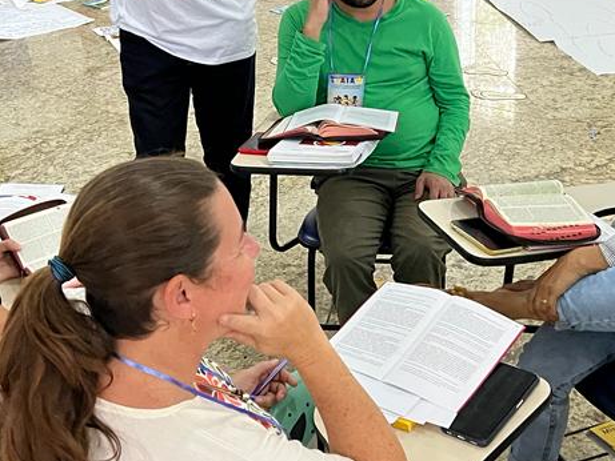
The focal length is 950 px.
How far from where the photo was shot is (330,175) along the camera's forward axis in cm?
282

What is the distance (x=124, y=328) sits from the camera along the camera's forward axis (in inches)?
47.7

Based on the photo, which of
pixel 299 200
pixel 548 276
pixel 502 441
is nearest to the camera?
pixel 502 441

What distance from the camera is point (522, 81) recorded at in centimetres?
510

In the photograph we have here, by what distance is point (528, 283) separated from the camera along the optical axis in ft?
7.41

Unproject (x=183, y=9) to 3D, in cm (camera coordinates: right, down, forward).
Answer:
(-39, -70, 300)

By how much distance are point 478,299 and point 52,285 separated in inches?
50.5

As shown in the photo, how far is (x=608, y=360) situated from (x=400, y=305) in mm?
603

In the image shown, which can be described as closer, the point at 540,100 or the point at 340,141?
the point at 340,141

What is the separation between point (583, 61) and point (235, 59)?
2.90m

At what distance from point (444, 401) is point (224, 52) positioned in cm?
184

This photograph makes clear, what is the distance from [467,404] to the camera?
1.53 meters

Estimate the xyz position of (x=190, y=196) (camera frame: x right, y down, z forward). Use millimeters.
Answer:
(-148, -44, 1213)

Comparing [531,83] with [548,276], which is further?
[531,83]

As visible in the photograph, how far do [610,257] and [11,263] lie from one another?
1281 millimetres

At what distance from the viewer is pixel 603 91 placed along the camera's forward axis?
4.91 metres

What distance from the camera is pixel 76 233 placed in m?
1.20

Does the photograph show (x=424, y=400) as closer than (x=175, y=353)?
No

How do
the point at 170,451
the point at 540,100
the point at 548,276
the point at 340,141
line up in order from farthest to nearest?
the point at 540,100
the point at 340,141
the point at 548,276
the point at 170,451

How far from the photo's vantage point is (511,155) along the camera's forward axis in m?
4.23

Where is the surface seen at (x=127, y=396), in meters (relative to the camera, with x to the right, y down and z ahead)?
(-0.22, 0.20, 1.19)

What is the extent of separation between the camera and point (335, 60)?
2853mm

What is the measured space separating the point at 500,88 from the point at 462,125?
2.29m
